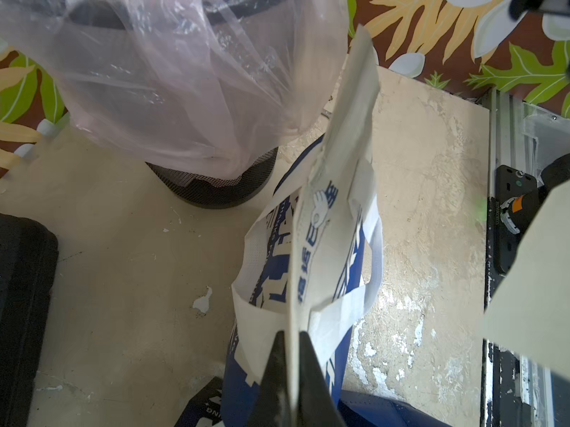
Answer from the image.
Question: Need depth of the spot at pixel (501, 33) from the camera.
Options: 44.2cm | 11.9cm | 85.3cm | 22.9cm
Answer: 44.2cm

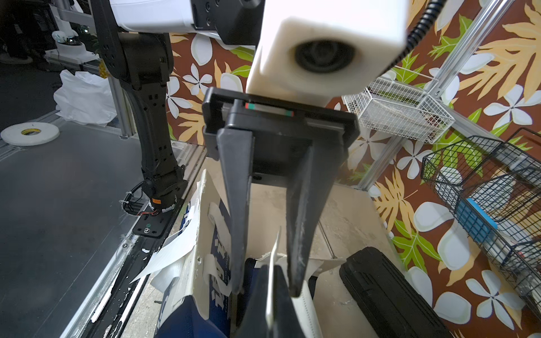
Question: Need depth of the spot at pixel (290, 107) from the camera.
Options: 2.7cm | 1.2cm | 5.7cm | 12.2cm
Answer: 12.2cm

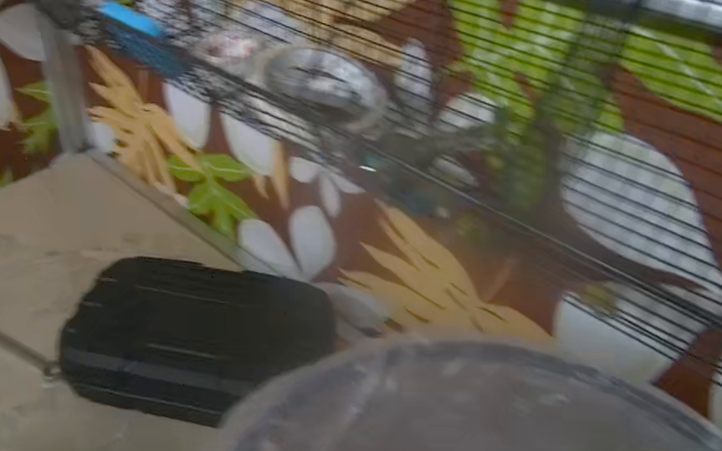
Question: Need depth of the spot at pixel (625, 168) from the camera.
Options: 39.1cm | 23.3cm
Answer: 39.1cm

